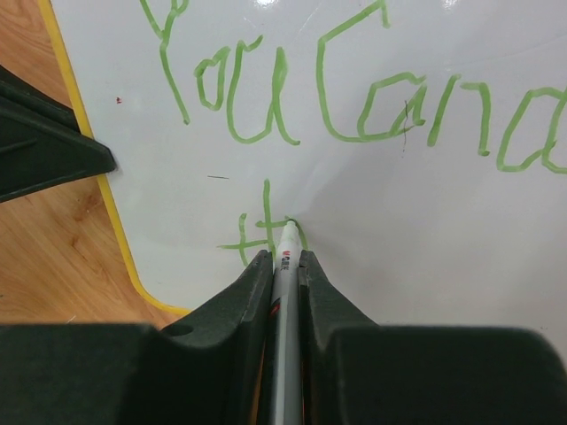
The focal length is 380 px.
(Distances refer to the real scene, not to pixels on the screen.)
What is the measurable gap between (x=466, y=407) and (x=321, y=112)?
0.142 metres

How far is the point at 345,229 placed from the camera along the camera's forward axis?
0.188 meters

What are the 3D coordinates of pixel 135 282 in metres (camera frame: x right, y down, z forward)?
(-0.095, 0.045, 0.251)

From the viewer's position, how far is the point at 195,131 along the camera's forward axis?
0.591 feet

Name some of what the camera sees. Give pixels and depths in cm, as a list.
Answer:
- marker (287, 297): 11.5 cm

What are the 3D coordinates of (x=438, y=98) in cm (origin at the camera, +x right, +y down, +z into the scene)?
(6.1, -4.4, 14.4)

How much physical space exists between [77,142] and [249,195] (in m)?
0.089

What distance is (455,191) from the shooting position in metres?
0.163

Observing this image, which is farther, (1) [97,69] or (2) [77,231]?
(2) [77,231]

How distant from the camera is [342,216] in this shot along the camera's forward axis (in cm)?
18.4

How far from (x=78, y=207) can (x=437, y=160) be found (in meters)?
0.291

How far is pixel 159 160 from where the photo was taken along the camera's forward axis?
19.4cm

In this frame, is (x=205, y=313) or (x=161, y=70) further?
(x=161, y=70)

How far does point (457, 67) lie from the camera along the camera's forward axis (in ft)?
0.450

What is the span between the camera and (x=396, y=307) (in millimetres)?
206

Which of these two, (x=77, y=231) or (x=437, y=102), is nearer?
(x=437, y=102)

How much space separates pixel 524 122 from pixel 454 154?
28 mm

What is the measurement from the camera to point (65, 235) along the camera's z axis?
319mm
